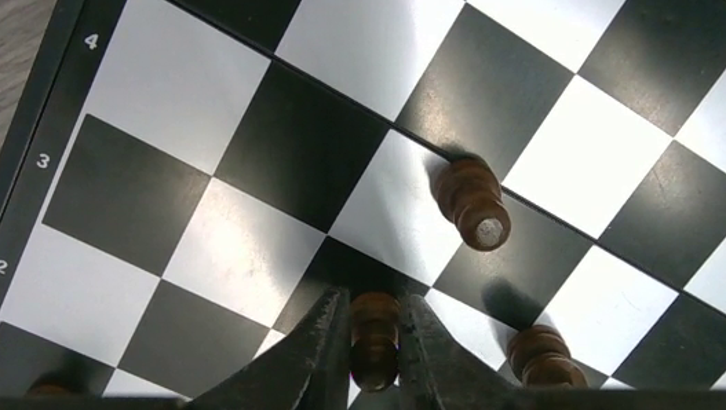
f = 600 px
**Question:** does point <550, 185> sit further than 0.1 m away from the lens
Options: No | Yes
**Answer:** Yes

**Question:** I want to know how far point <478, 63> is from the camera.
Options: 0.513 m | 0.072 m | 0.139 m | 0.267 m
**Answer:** 0.139 m

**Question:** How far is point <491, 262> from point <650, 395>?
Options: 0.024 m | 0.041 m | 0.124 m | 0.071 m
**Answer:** 0.124 m

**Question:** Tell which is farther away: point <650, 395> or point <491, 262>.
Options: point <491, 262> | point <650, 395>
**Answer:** point <491, 262>

